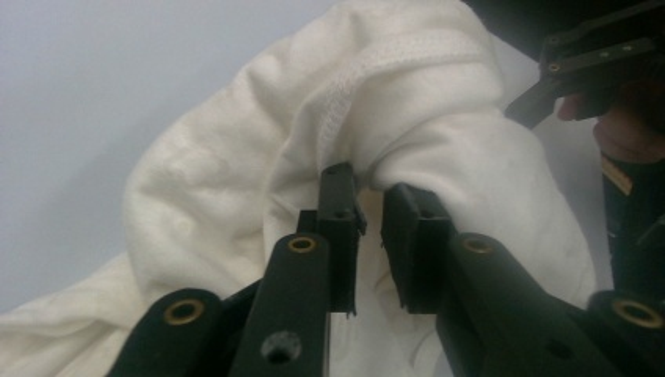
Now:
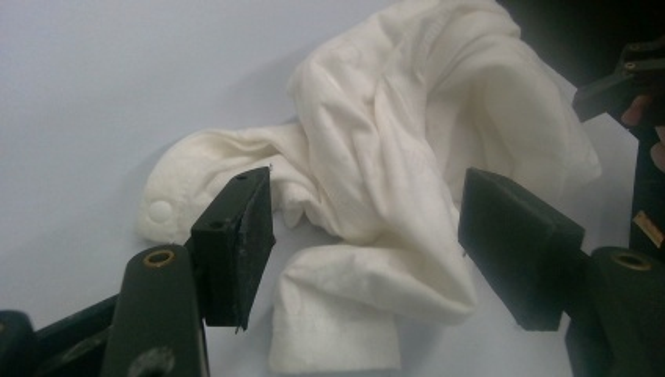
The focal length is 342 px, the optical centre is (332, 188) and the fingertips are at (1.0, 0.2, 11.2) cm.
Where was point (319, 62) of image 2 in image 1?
[147, 189]
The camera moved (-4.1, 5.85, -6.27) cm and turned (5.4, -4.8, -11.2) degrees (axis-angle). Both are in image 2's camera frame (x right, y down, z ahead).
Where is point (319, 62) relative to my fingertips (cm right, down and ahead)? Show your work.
In image 1: (147, 189)
Lens distortion: small
Corrected for the turn = (147, 189) rotated by (-5.4, 4.8, 11.2) degrees = (182, 189)
Disparity in x = 182 - 319 = -137 px
Pixels from centre = 182 - 332 = -150 px
Depth = (focal length * move right - pixels from centre * move ahead) / disparity = (342 * (-4.1) - (-150) * (-6.27)) / (-137) = (-1402.2 - 940.5) / (-137) = -2342.7 / (-137) = 17.1 cm
Right of the camera = (x - centre x) * depth / focal length = (319 - 332) * 17.1 / 342 = -0.7 cm
Down from the camera = (y - centre y) * depth / focal length = (62 - 188) * 17.1 / 342 = -6.3 cm
From the fingertips = (right, down, depth) - fingertips = (-0.7, -6.3, 17.1) - (1.0, 0.2, 11.2) = (-1.7, -6.5, 5.9) cm
Between the fingers? no
